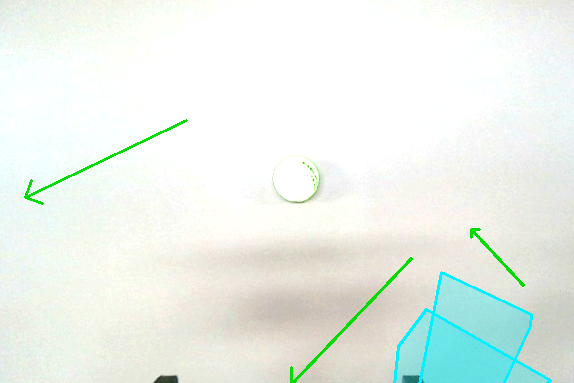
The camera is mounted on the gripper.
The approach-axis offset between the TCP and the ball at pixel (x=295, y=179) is 383mm.
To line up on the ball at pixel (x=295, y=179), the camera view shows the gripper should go up.
